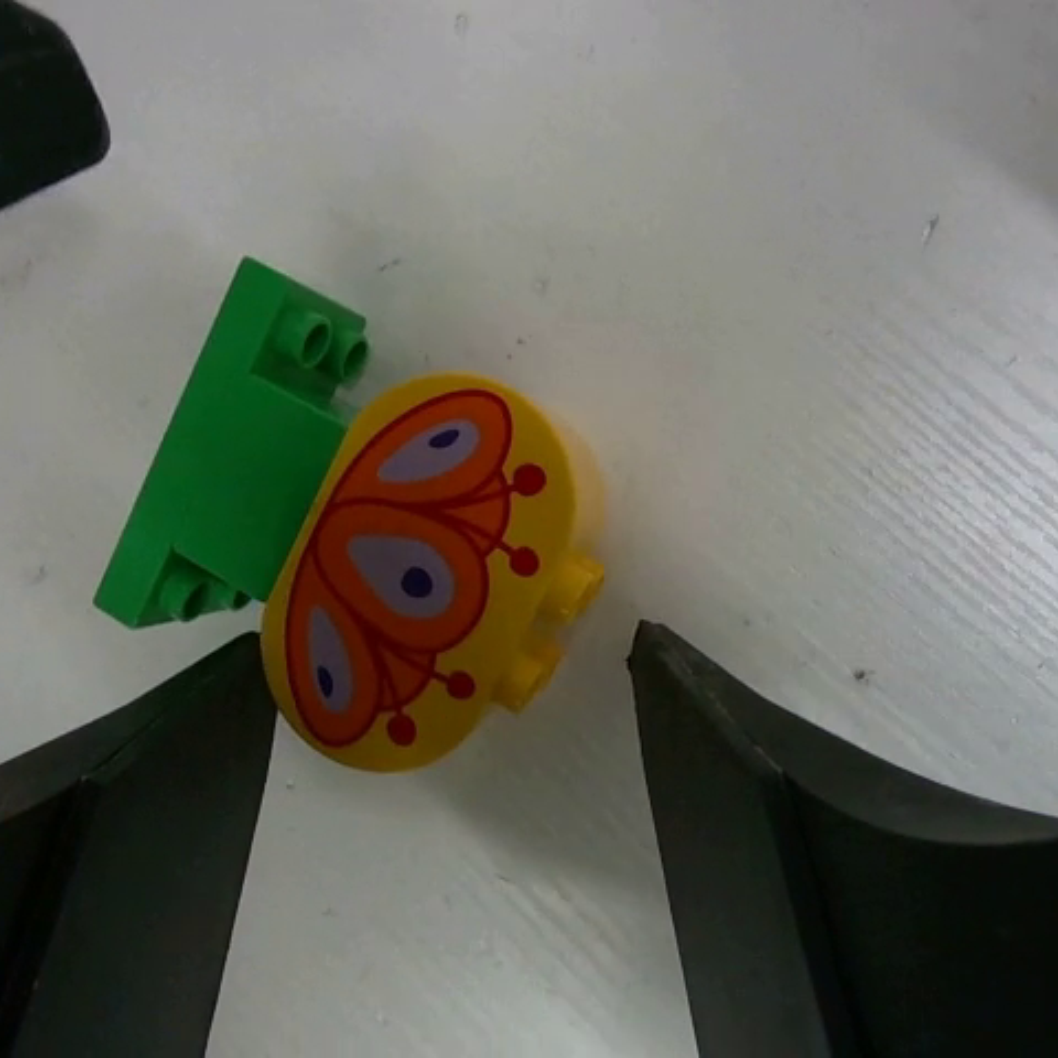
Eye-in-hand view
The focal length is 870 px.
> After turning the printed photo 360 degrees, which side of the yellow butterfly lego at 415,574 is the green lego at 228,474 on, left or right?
Left.
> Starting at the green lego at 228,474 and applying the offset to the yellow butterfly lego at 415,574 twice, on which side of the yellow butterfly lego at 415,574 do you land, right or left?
Right.
